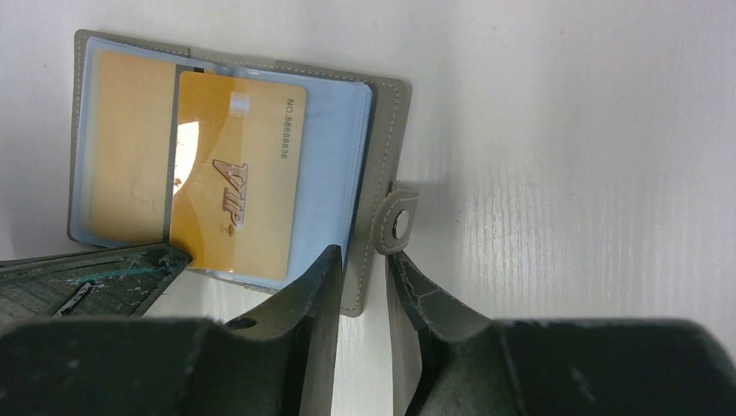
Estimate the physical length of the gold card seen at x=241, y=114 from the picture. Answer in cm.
~8 cm.
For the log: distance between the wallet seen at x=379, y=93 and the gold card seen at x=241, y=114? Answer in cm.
~6 cm.
